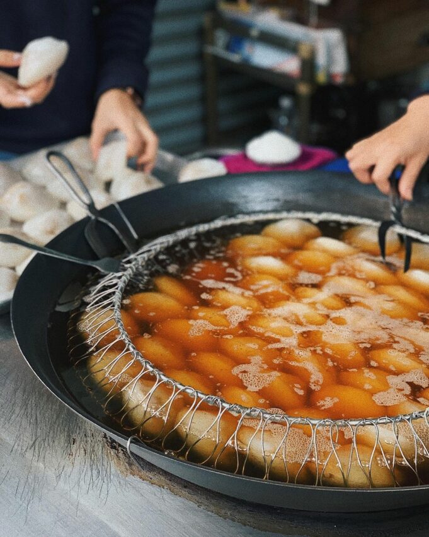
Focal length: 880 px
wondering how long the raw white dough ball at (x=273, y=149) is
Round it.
Around 0.1 m.
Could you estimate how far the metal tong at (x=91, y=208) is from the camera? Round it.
Around 1.3 m.
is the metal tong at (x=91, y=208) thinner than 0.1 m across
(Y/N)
Y.
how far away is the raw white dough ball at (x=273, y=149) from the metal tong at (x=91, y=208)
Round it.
Around 0.5 m.
